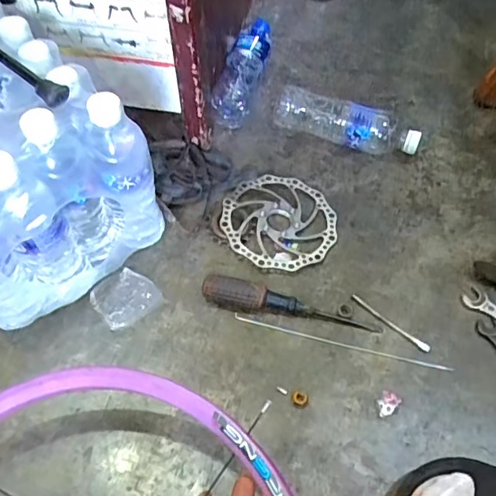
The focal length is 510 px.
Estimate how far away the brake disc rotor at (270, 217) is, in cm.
67.2
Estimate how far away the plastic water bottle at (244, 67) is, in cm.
80.4
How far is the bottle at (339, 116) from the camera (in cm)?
73.9
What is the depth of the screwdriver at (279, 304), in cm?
59.2
